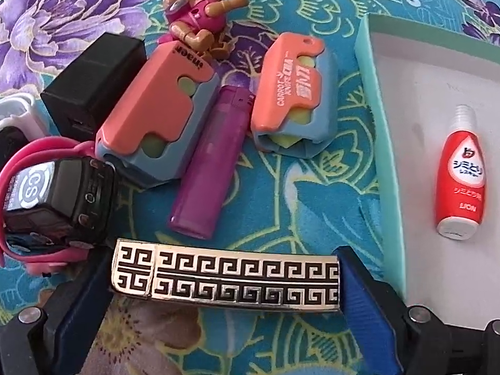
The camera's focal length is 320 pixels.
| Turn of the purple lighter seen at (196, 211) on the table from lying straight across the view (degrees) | 75 |
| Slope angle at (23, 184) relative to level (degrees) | 20 |
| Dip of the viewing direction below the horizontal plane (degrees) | 67 |
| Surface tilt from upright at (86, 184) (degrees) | 51 |
